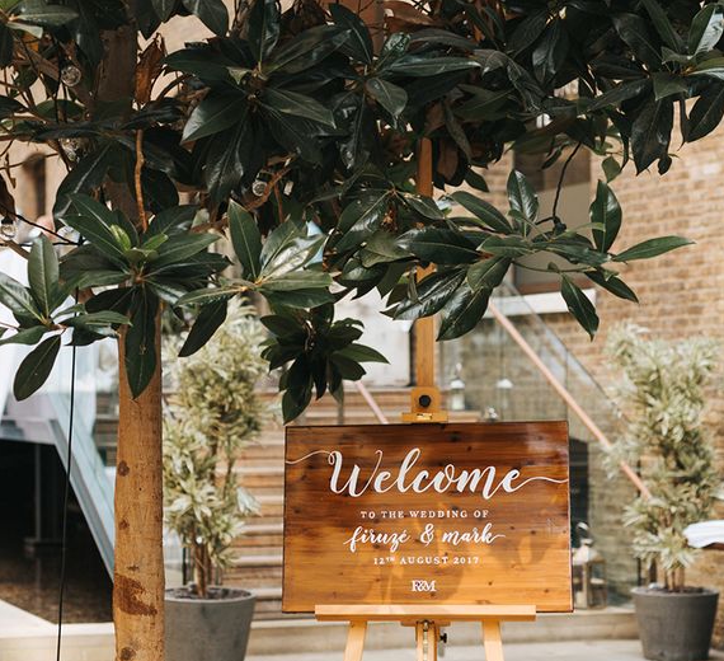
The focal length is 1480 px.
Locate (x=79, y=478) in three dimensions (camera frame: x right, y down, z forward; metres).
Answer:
(-1.84, 0.96, 9.63)

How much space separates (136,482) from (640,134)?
1596mm

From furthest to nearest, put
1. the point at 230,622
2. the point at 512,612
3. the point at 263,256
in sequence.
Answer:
the point at 230,622 > the point at 512,612 > the point at 263,256

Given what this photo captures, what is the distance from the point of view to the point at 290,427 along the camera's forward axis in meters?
4.15

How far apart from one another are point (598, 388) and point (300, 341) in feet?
19.8

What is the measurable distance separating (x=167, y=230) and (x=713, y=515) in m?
6.72

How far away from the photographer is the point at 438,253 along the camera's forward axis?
10.3 ft

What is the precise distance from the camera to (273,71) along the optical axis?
117 inches

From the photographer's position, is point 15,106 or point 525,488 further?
point 525,488

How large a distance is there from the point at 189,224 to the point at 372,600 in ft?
4.90

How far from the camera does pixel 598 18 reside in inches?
130

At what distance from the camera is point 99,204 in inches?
116

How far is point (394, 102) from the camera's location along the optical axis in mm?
3049

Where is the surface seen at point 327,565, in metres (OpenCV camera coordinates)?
(-0.10, 0.65, 4.12)

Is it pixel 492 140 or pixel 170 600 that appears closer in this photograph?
pixel 492 140

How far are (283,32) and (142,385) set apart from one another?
1.33 m

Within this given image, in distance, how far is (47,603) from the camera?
1091cm

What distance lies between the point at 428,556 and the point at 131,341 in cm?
146

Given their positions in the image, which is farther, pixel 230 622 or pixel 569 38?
pixel 230 622

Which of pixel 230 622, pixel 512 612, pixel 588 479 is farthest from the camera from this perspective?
pixel 588 479

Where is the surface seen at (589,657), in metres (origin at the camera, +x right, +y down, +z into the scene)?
(1.37, 1.97, 8.94)

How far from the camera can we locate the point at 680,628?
8.83 m

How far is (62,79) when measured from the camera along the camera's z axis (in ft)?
11.5
